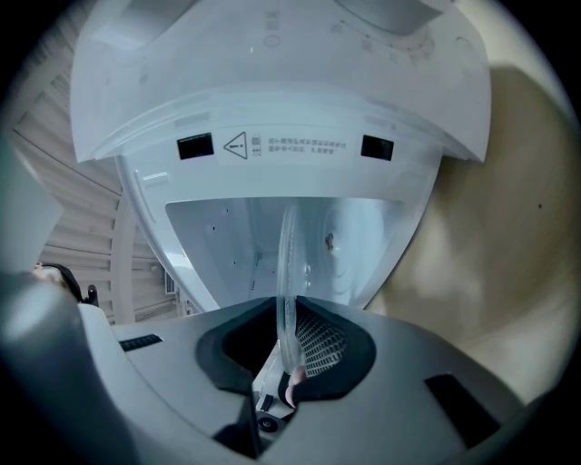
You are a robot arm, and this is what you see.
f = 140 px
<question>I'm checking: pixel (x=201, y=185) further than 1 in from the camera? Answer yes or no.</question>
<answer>Yes.</answer>
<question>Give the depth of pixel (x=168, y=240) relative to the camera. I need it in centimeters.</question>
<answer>8.9 cm.</answer>
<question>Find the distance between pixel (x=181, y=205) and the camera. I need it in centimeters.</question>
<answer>9.0 cm.</answer>
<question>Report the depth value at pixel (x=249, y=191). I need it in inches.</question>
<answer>3.0 in.</answer>
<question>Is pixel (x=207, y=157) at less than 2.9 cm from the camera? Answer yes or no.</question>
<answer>No.</answer>
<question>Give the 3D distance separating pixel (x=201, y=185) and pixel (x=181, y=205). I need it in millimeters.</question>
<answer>37 mm.</answer>
